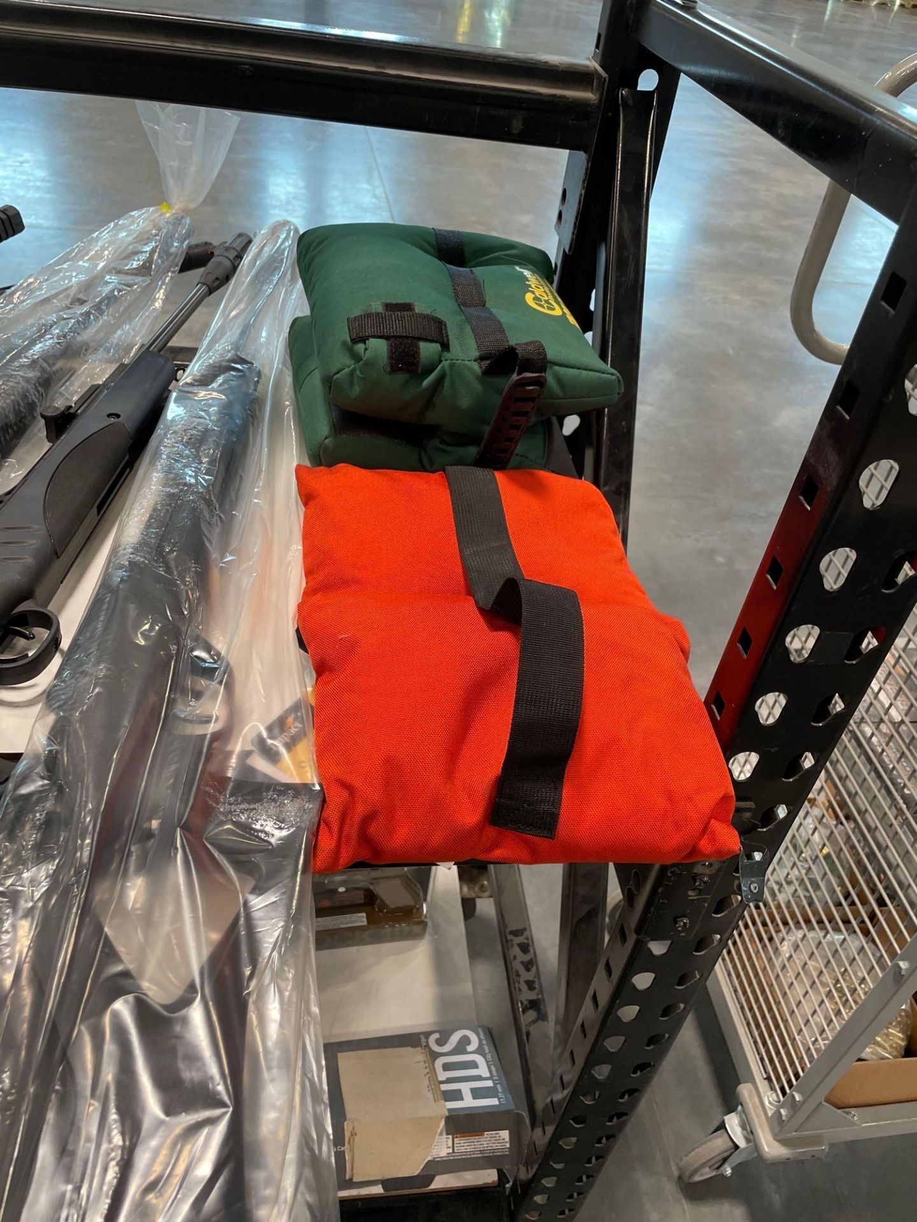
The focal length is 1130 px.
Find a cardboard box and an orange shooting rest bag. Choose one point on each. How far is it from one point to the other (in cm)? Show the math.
Cardboard box: pixel (421, 1110), depth ~ 104.5 cm
Orange shooting rest bag: pixel (495, 677), depth ~ 72.3 cm
Offset across the image ~ 42.3 cm
Depth offset = 104.5 - 72.3 = 32.2 cm
Straight-line distance = sqrt(offset across the image**2 + depth offset**2) = sqrt(42.3**2 + 32.2**2) = 53.2 cm
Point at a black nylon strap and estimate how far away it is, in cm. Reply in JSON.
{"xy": [535, 661], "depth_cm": 71.4}
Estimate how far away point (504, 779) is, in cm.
68.9
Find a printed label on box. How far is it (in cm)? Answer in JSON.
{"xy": [470, 1144], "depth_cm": 104.2}
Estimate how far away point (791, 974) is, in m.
1.180
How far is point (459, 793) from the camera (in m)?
0.692
